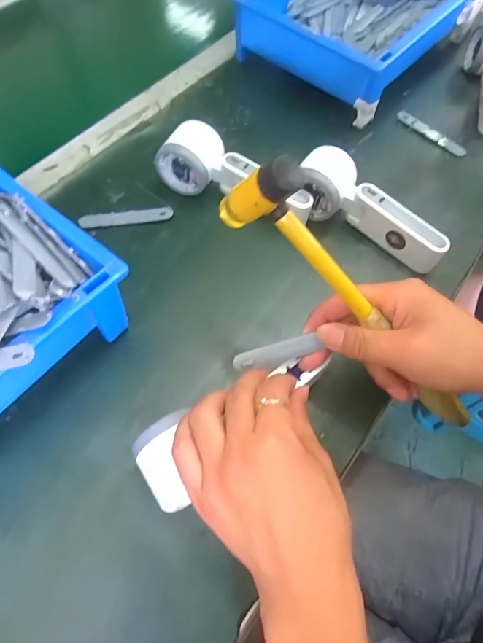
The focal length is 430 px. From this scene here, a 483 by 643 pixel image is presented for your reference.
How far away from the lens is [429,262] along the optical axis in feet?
1.36

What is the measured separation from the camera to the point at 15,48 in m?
1.42

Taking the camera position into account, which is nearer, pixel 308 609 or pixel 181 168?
pixel 308 609

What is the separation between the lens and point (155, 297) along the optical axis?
41.7 centimetres

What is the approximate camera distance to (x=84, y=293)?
313 millimetres

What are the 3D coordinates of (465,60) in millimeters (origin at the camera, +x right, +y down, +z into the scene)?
(315, -367, 609)

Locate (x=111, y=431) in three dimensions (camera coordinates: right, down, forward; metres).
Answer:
(-0.106, 0.089, 0.353)

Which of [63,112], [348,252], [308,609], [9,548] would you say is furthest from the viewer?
[63,112]

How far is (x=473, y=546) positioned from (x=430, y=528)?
3.9 centimetres

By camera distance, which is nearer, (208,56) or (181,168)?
(181,168)

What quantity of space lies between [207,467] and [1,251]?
21.9 centimetres

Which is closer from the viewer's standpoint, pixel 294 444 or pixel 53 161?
pixel 294 444

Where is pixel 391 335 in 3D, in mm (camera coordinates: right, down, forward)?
(104, 10, 302)

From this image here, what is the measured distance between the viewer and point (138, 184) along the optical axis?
1.593 feet

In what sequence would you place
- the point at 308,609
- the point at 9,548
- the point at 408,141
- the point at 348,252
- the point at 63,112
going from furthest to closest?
the point at 63,112, the point at 408,141, the point at 348,252, the point at 9,548, the point at 308,609

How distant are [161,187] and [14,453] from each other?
0.981ft

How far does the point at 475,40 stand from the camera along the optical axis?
0.59 metres

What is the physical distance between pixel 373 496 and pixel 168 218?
34.8 cm

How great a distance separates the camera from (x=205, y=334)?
15.94 inches

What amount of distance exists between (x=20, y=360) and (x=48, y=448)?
0.10 m

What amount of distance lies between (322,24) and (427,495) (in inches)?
23.24

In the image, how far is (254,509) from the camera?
0.25 meters

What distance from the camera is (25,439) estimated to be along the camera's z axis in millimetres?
348
